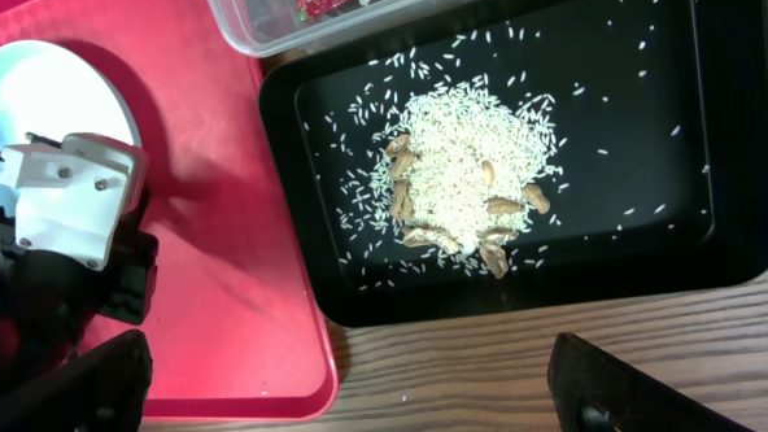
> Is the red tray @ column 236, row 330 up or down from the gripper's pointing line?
down
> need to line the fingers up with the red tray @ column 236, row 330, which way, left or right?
left
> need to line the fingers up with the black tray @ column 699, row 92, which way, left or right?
right
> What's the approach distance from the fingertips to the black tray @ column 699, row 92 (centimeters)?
~17.7cm
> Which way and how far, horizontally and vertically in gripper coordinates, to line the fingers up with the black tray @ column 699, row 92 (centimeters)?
right: 20.4cm / up: 2.6cm
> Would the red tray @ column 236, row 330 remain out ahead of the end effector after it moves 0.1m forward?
yep
